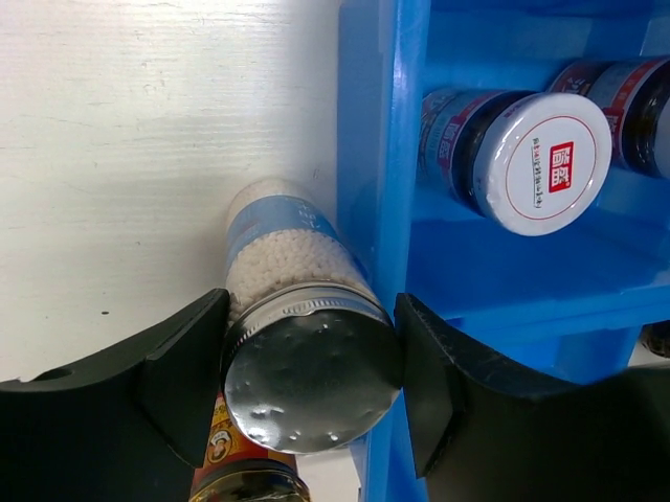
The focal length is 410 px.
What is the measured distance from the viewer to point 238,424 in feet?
0.40

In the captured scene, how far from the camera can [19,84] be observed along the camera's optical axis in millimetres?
199

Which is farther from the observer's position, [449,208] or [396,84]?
[449,208]

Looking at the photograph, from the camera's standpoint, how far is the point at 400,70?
0.427 ft

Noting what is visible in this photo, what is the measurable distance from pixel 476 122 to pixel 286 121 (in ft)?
0.35

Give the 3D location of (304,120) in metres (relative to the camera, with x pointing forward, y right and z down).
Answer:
(0.237, -0.013, -0.078)

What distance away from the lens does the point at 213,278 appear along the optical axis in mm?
264

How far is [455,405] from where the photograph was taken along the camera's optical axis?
7.9 cm

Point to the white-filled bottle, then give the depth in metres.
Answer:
(283,261), 0.142 metres

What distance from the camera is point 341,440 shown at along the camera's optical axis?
5.04 inches

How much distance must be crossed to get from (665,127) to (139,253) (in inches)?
11.08

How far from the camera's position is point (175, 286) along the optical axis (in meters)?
0.26

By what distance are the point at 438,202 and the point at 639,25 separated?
0.17 metres

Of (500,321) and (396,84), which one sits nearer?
(396,84)

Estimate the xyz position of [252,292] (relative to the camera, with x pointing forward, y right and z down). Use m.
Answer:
(0.130, -0.023, 0.012)

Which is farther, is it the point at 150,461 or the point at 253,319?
the point at 253,319

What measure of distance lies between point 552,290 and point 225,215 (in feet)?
0.60

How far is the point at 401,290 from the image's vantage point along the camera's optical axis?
164mm
